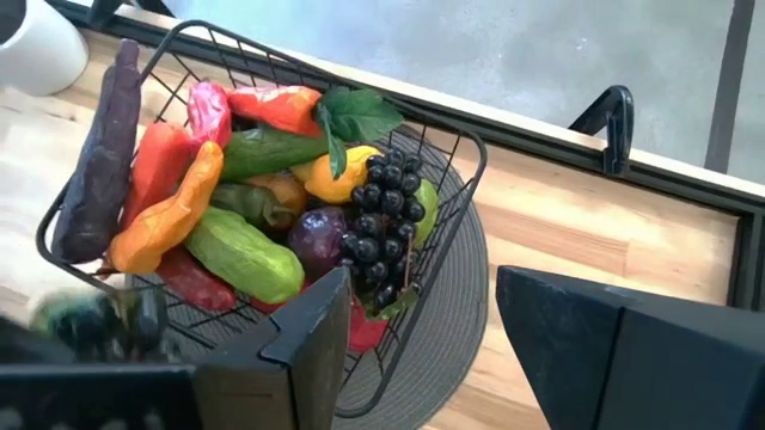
The dark purple eggplant at pixel 93,198, left of the hand or right of it?
Answer: left
fingertips to the red pepper at pixel 280,106 under 200 mm? (yes/no)
Answer: no
tool tip to the cucumber at pixel 264,149, distance please
I need it in mm.
Answer: 270
how far ahead of the gripper tips is the dark purple eggplant at pixel 93,198 along its axis
I need it in mm.
Answer: 168
